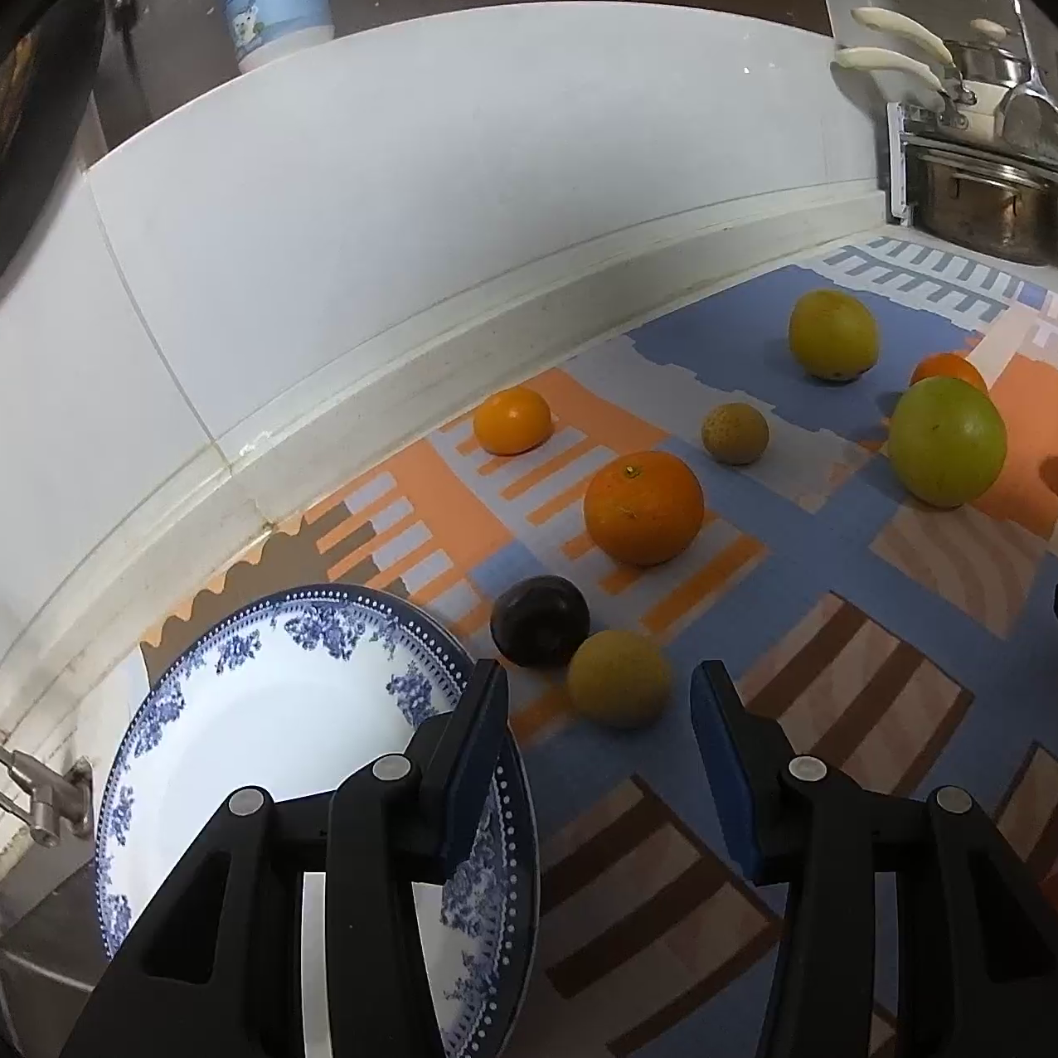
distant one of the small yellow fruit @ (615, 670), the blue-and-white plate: the blue-and-white plate
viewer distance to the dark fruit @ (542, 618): 14.8 centimeters
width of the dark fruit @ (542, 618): 3.0 centimeters
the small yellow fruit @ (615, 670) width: 2.7 centimeters
